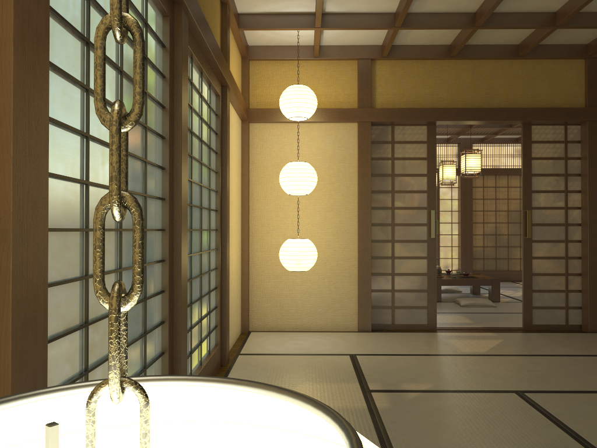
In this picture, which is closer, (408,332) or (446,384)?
(446,384)

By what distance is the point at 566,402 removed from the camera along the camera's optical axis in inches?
126

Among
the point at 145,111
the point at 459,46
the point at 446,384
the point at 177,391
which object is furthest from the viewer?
the point at 459,46

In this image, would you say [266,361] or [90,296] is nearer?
[90,296]

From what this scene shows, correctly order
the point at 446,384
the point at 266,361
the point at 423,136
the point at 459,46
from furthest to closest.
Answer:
the point at 423,136 > the point at 459,46 > the point at 266,361 > the point at 446,384

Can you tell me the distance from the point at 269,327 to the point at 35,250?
176 inches

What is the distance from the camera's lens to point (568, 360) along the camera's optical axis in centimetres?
424

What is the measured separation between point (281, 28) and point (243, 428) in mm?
4770

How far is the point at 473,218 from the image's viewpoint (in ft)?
35.6

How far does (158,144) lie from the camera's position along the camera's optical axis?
245cm

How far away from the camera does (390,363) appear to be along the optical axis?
4141 mm

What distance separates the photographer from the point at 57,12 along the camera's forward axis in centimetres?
143

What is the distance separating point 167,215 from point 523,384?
2.70 meters

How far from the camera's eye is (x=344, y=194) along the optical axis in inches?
218

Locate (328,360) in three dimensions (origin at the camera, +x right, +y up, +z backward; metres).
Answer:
(0.25, -1.12, -4.23)

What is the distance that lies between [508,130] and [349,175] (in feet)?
18.5

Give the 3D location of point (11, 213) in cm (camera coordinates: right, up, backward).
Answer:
(-61, 2, -111)

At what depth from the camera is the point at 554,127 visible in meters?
5.64

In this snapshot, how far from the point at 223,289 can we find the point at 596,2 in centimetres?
399

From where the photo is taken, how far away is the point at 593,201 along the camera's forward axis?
5447 mm

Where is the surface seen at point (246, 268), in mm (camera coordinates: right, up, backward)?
(-549, -469, -5440)

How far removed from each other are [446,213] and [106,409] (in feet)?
36.6

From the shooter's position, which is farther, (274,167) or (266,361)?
(274,167)
